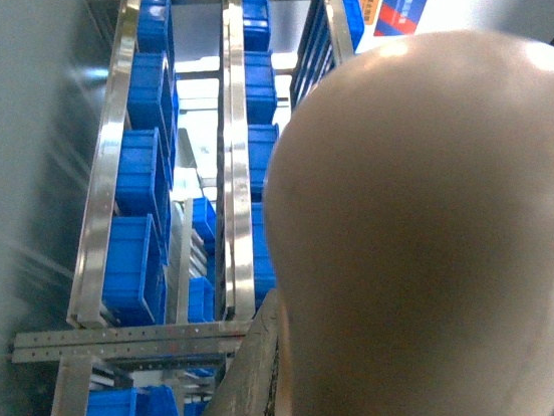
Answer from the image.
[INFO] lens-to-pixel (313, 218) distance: 6.1 cm
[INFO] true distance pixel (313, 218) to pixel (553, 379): 3.8 cm
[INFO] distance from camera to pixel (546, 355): 5.2 cm
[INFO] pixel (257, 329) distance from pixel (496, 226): 4.7 cm
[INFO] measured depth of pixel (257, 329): 7.9 cm
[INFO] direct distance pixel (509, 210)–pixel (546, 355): 2.0 cm
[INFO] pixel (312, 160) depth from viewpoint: 6.3 cm
